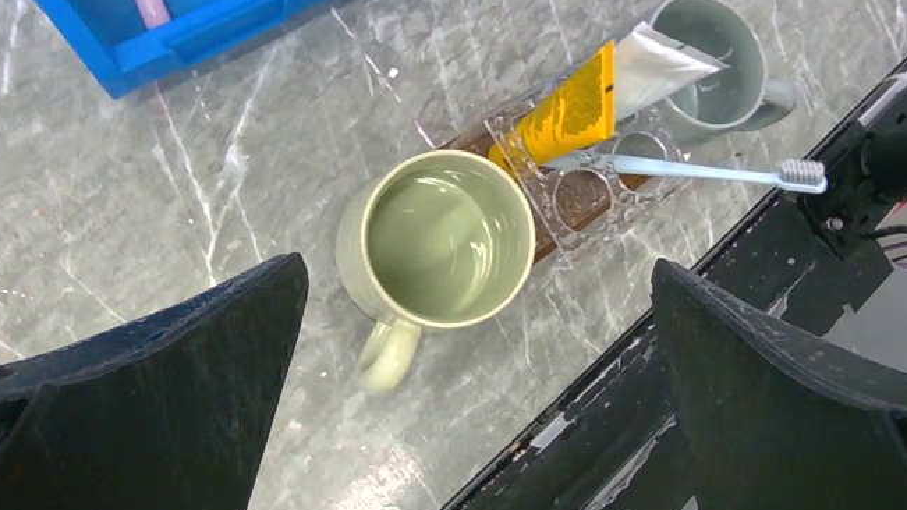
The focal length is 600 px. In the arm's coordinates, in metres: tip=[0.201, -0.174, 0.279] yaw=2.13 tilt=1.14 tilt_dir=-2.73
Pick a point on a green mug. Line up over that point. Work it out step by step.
Green mug: pixel (449, 238)
Going straight down, the gripper lands at: (385, 303)
Error right in the picture ≈ 0.049 m
Error up in the picture ≈ 0.047 m
Picture right, in the arm's axes = (cos(yaw), sin(yaw)) = (cos(2.13), sin(2.13)) = (-0.531, 0.848)
Picture up, in the arm's axes = (-sin(yaw), cos(yaw)) = (-0.848, -0.531)
Move = error right × picture right + error up × picture up = 0.049 × (-0.531, 0.848) + 0.047 × (-0.848, -0.531) = (-0.066, 0.017) m
Target = tip + move = (0.201, -0.174) + (-0.066, 0.017) = (0.135, -0.157) m
Distance to move = √((-0.066)² + 0.017²) = 0.068 m
Lined up already (within 0.02 m)? 0.068 ≥ 0.02, so no
